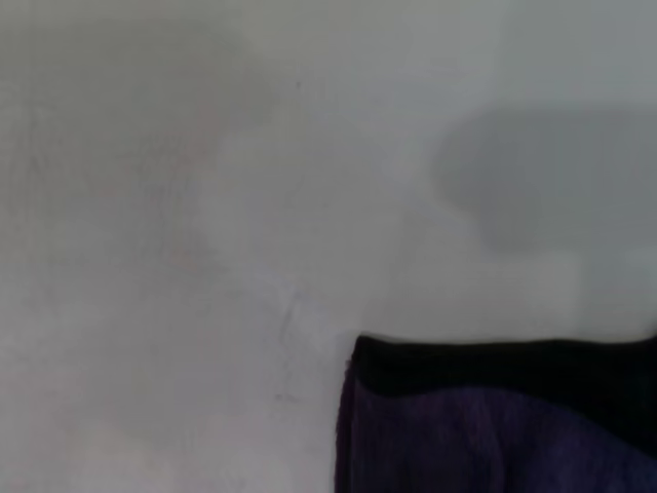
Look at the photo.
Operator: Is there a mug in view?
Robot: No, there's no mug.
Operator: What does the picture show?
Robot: A dark purple cloth with a black shaded edge lies at the lower right of a pale grey surface with soft shadows on it.
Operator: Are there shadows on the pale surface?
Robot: Yes, there are.
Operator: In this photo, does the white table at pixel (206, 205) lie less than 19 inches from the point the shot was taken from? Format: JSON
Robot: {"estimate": true}
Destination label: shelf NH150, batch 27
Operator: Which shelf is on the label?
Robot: NH150
